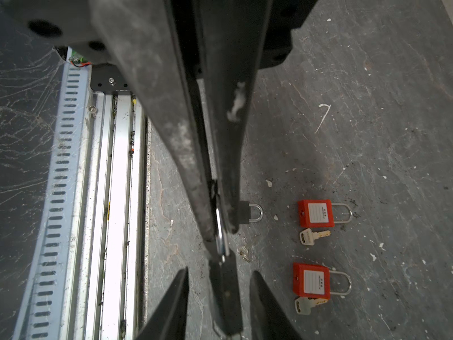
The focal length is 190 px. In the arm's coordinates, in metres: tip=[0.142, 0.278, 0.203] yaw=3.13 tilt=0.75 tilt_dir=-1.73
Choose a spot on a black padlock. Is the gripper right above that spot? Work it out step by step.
Black padlock: at (225, 294)
Spot straight below the gripper: (199, 244)
Error right in the image ≈ 0.001 m
Error up in the image ≈ -0.001 m
Image right, in the arm's axes = (cos(yaw), sin(yaw)) = (cos(3.13), sin(3.13)) = (-1.000, 0.012)
Image up, in the arm's axes = (-sin(yaw), cos(yaw)) = (-0.012, -1.000)
Move = error right · image right + error up · image up = 0.001 · (-1.000, 0.012) + (-0.001) · (-0.012, -1.000) = (-0.001, 0.001) m
Target = tip + move = (0.142, 0.278) + (-0.001, 0.001) = (0.141, 0.279) m
Distance to move = √((-0.001)² + 0.001²) = 0.001 m
Lined up (within 0.02 m)? 0.001 < 0.02, so yes
